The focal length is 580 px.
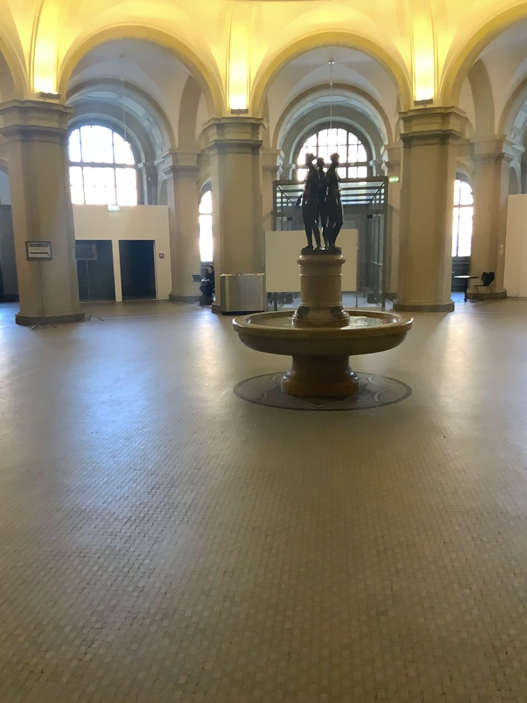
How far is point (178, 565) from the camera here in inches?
113

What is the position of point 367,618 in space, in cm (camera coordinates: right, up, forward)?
(44, -114, 244)

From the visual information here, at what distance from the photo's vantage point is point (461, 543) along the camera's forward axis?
306cm

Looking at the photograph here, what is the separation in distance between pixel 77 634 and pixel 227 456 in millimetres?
2121

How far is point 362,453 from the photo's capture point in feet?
14.5

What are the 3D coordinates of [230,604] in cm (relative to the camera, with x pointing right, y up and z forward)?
(-14, -113, 254)

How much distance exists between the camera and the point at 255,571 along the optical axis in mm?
2805

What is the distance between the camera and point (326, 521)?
3.32 meters

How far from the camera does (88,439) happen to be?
15.8 ft

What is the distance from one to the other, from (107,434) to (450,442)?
2.83 meters

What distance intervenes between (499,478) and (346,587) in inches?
70.7

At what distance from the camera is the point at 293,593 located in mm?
2615

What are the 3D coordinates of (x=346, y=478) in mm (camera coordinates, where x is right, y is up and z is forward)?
(567, -910, 3959)

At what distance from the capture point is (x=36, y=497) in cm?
371

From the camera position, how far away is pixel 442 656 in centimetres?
221

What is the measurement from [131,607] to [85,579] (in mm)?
352

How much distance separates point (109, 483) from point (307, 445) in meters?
1.56
